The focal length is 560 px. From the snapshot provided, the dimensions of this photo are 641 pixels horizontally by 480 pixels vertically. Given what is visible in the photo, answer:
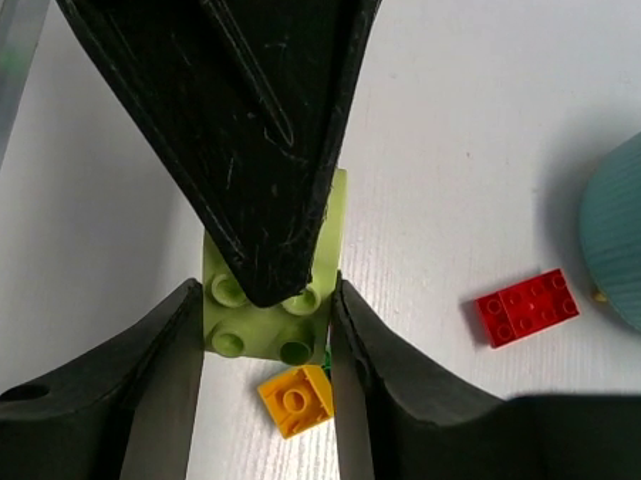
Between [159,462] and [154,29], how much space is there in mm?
77

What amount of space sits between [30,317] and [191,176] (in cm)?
25.2

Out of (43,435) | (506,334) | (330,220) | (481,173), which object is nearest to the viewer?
(43,435)

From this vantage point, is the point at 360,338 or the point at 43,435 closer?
the point at 43,435

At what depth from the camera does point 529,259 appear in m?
0.380

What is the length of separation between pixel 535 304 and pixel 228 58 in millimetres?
300

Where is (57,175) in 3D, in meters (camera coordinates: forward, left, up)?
(0.330, 0.161, 0.039)

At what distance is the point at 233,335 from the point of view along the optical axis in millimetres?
134

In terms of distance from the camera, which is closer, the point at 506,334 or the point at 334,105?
the point at 334,105

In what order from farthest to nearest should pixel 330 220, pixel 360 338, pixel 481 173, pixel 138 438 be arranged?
1. pixel 481 173
2. pixel 330 220
3. pixel 360 338
4. pixel 138 438

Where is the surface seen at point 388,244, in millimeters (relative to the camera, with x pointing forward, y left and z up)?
(362, -43, -3)

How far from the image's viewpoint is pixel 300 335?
0.134 metres

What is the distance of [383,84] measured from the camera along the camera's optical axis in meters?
0.387

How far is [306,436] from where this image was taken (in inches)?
12.81

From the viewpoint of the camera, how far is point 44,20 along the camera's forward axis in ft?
1.151

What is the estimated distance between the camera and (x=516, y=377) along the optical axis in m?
0.359

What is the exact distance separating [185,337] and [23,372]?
0.237 m

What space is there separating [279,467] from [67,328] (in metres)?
0.145

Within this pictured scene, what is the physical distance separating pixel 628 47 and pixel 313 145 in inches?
16.82

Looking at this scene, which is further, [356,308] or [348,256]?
[348,256]

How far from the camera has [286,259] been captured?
0.376 feet

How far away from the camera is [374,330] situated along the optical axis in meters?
0.109

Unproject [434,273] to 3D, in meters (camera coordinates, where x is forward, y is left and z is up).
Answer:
(0.364, -0.073, -0.021)
